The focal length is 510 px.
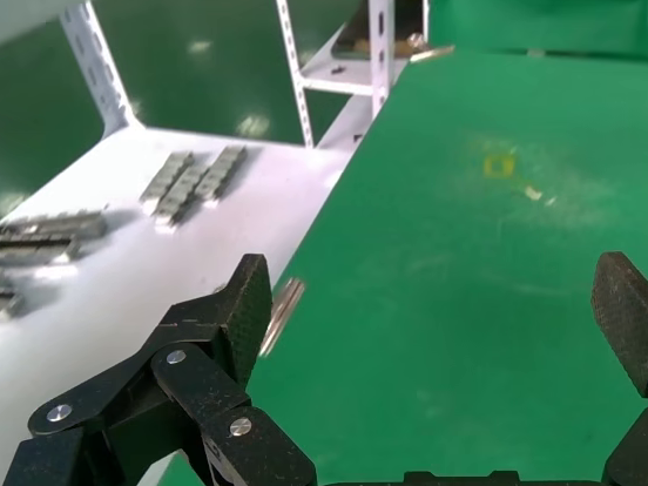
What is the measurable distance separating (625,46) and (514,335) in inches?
41.17

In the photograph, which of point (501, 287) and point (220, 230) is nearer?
point (501, 287)

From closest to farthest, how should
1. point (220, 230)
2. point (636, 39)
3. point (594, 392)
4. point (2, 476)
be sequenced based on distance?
point (594, 392), point (2, 476), point (220, 230), point (636, 39)

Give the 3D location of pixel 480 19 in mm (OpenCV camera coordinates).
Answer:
(369, -528, 1154)

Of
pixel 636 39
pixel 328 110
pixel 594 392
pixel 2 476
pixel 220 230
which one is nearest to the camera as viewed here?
pixel 594 392

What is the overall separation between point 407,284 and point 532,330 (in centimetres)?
10.0

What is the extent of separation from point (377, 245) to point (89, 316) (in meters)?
0.310

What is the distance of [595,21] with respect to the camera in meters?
1.072

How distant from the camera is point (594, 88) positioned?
1.946 ft

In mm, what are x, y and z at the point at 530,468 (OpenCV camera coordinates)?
(121, 133, 286)

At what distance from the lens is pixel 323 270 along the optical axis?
42.1 cm

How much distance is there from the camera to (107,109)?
80.6cm

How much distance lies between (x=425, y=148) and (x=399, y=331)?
0.238 metres

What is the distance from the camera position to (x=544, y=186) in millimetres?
470

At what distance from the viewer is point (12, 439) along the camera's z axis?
45.7 centimetres

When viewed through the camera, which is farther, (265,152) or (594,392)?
(265,152)

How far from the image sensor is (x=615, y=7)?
1039 mm

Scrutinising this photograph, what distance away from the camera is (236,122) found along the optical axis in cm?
215.4

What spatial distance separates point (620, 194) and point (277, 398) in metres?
0.359

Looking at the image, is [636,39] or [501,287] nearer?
[501,287]

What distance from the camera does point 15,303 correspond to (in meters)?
0.554

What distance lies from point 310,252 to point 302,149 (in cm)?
33.8

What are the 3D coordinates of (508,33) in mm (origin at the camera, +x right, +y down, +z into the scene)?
(438, -499, 1155)
